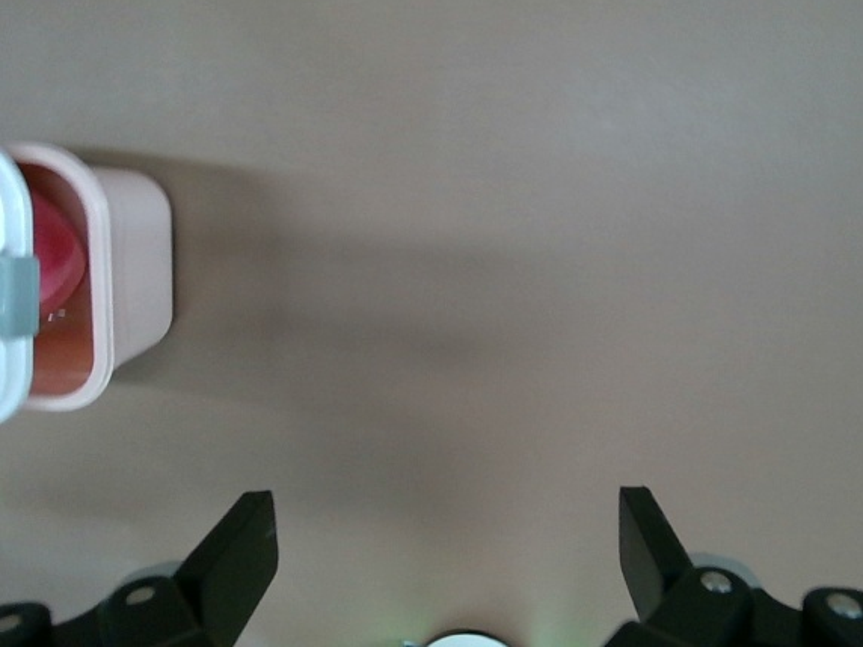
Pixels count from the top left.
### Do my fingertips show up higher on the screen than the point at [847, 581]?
yes

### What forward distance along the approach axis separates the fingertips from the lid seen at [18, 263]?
252 millimetres

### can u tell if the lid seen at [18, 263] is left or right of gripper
left

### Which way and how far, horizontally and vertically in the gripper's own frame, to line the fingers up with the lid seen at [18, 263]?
left: 315 millimetres / up: 48 millimetres

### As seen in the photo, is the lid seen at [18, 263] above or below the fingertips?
above

